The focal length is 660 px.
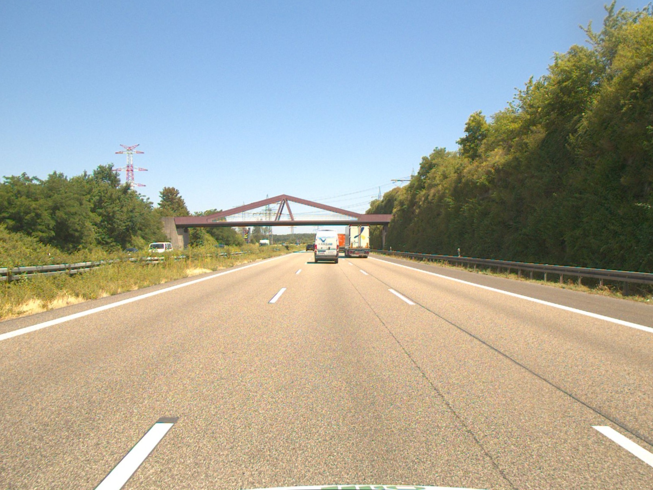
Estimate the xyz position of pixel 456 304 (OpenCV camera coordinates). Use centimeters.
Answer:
(342, 149, 1735)

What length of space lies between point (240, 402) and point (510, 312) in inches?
398

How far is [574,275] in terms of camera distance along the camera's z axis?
2906 centimetres

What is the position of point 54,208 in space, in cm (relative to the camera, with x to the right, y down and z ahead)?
(-3261, -422, 7956)

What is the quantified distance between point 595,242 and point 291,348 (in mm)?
21893

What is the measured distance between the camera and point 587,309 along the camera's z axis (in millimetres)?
15872

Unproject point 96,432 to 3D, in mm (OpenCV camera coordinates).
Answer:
(-1865, 1443, 5382)

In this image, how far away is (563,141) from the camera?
36730 millimetres

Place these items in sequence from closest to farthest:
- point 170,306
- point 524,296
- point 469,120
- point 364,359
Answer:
point 364,359, point 170,306, point 524,296, point 469,120

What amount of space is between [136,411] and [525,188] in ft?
129

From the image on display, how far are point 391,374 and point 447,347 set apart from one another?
2.31 metres

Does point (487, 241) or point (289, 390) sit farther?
point (487, 241)

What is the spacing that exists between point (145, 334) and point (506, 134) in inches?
1644

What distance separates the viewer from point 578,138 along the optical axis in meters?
34.6

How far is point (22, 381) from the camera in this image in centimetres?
728

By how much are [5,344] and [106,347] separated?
1.56 m

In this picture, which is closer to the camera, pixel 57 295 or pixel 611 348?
pixel 611 348

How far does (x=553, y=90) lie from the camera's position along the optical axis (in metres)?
37.0

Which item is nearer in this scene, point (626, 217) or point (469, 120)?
point (626, 217)

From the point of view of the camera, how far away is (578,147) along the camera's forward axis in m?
34.4

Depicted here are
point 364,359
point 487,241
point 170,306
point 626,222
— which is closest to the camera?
point 364,359

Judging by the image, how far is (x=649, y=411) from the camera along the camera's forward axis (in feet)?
20.1

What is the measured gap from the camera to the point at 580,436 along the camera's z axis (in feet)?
17.3
